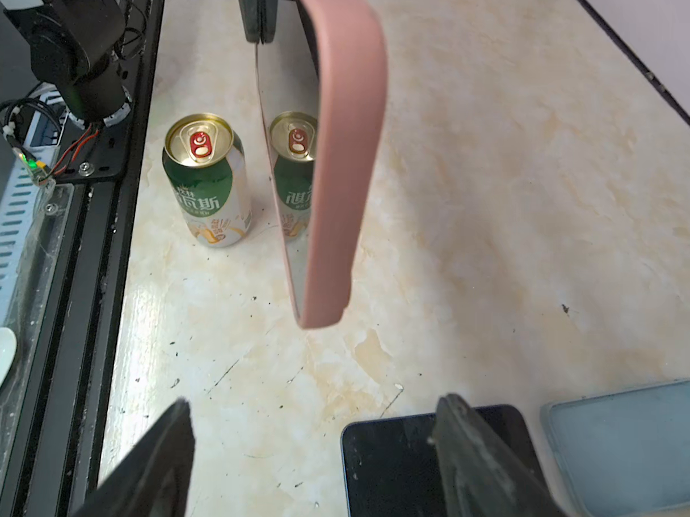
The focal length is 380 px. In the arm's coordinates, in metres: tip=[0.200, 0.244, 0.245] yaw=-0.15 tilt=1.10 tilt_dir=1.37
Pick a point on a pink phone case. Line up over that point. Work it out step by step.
Pink phone case: at (343, 15)
Going straight down, the gripper lands at: (287, 476)
Offset right in the image ~ -0.003 m
Offset up in the image ~ 0.043 m
Image right, in the arm's axes = (cos(yaw), sin(yaw)) = (cos(-0.15), sin(-0.15)) = (0.989, -0.149)
Image up, in the arm's axes = (-sin(yaw), cos(yaw)) = (0.149, 0.989)
Move = offset right * image right + offset up * image up = -0.003 * (0.989, -0.149) + 0.043 * (0.149, 0.989) = (0.003, 0.043) m
New position = tip + move = (0.200, 0.244) + (0.003, 0.043) = (0.203, 0.287) m
Distance to move = sqrt(0.003**2 + 0.043**2) = 0.043 m
Already lined up (within 0.02 m)? 0.043 >= 0.02, so no
